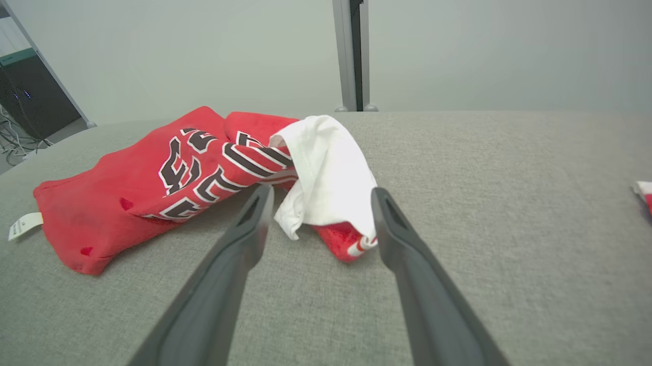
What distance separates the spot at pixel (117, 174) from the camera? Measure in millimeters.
244 millimeters
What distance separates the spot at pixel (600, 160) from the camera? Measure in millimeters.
209 millimeters
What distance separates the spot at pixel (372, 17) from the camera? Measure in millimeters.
530 millimeters
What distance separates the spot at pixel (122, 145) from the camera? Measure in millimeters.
392 millimeters
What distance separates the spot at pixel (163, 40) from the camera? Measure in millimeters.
645 millimeters
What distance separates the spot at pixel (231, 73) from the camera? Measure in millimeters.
669 millimeters
